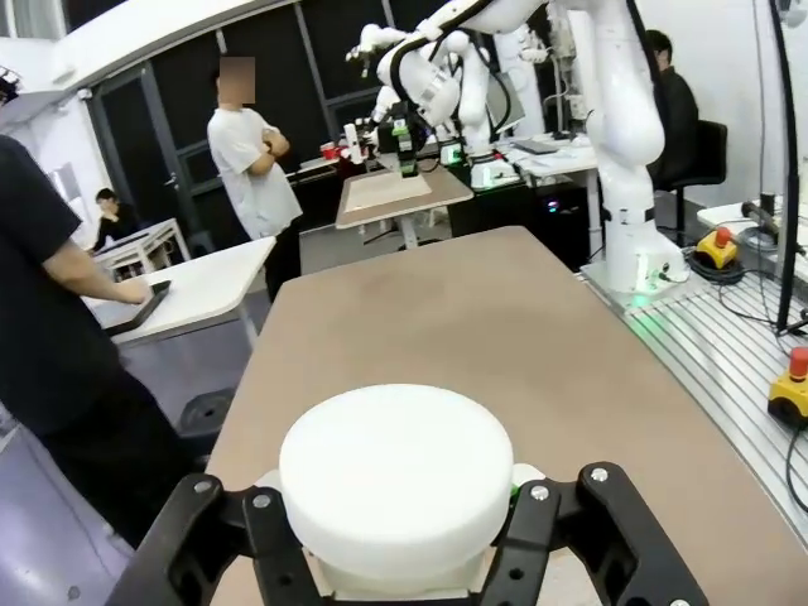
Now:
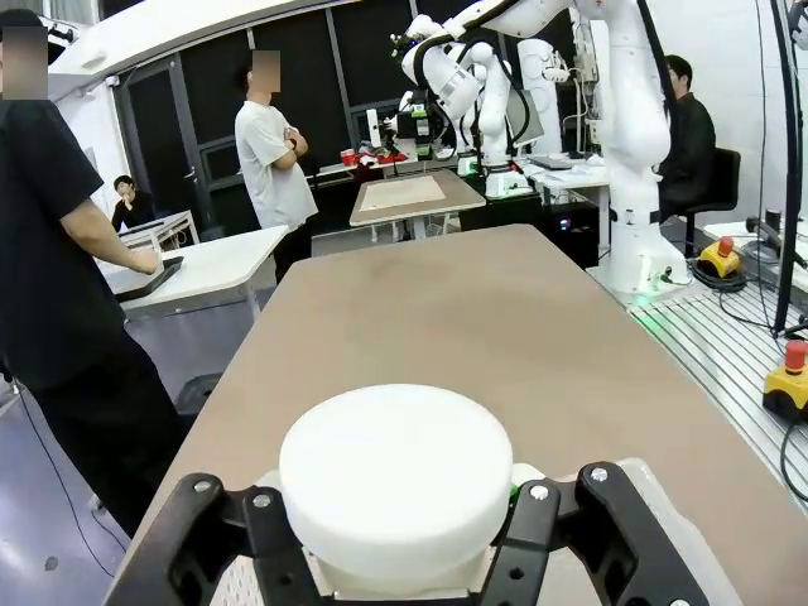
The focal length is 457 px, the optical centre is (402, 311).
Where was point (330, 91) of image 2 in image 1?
[305, 86]
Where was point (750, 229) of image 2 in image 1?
[746, 214]
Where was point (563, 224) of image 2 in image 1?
[551, 205]
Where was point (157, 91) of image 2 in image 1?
[130, 100]
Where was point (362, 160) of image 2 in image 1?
[343, 154]
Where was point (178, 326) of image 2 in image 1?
[172, 336]
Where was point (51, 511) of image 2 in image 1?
[64, 540]
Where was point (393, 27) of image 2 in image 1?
[365, 17]
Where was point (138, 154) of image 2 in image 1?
[117, 165]
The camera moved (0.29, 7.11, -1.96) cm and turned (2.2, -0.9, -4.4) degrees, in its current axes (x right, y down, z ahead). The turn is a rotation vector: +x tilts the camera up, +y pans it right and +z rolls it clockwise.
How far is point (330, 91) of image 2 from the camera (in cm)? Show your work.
Match in image 1: (305, 86)
Lens distortion: too large to triangulate
Estimated depth ≈ 398.9 cm
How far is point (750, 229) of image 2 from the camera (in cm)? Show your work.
Match in image 1: (746, 214)
Lens distortion: too large to triangulate
Estimated depth ≈ 96.1 cm
